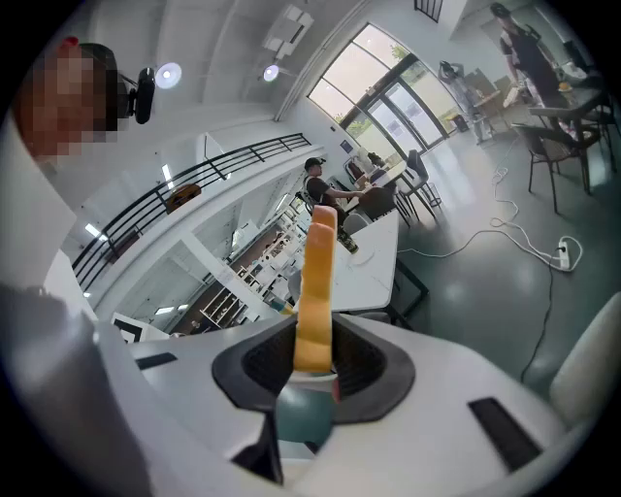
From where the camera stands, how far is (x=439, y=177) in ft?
7.237

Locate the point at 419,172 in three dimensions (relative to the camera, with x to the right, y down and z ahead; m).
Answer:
(1.351, -0.947, 1.526)

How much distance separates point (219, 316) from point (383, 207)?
5.591 meters

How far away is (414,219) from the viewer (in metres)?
1.989

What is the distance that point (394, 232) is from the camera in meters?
0.711

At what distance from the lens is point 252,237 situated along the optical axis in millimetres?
2940

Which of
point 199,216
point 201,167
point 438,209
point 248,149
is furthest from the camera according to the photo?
point 248,149

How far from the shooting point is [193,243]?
6.793 feet

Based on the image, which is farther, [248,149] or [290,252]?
[248,149]

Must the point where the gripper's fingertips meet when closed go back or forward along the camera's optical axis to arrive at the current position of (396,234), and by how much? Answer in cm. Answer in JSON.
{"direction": "forward", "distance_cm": 57.4}

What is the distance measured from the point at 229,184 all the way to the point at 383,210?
292.8cm

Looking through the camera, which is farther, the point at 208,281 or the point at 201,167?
the point at 208,281

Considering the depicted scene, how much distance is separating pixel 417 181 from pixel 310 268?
85.92 inches

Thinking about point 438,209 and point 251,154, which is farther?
point 251,154

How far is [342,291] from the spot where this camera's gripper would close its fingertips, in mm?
618

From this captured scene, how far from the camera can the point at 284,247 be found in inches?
123.30

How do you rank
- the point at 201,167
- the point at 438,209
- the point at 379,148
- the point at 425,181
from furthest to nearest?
the point at 379,148
the point at 201,167
the point at 438,209
the point at 425,181

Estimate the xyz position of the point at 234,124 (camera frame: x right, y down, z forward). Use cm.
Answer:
(-251.7, -380.4, 346.2)

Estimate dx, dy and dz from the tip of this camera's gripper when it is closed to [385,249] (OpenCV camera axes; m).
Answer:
(0.347, -0.033, 0.553)

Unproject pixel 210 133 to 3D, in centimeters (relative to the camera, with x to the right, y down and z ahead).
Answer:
(-294.9, -317.6, 299.0)

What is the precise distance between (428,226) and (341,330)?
7.137ft

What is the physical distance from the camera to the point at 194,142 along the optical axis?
2.723 meters

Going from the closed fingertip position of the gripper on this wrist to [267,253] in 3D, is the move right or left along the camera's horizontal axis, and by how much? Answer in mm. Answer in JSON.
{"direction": "left", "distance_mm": 969}

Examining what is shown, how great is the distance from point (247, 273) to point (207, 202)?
62.13 inches

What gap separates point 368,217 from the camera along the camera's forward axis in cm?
196.7

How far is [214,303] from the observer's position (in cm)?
425.3

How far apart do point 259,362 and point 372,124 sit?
5733 millimetres
